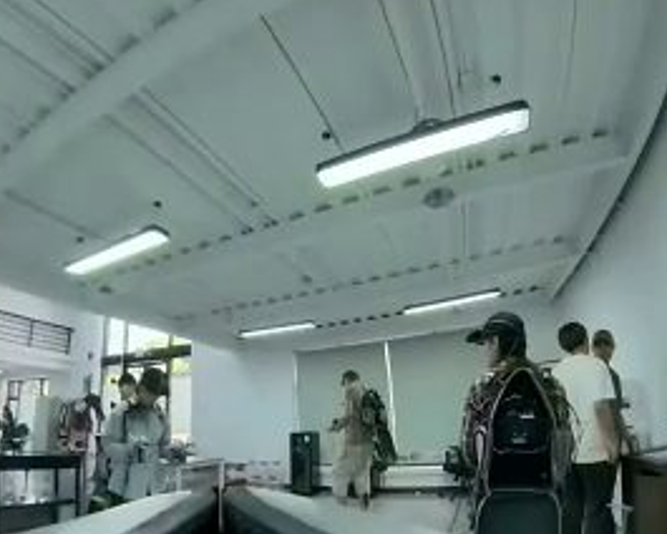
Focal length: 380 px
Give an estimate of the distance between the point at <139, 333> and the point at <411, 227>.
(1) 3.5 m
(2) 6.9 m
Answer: (1)
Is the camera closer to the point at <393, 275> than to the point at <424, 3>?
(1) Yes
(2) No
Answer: (2)
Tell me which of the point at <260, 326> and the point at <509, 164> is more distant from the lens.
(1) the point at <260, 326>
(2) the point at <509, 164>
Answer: (1)
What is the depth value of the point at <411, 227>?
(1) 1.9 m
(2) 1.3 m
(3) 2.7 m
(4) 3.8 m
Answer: (4)
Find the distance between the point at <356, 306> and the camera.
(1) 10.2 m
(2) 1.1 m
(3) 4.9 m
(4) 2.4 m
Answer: (3)
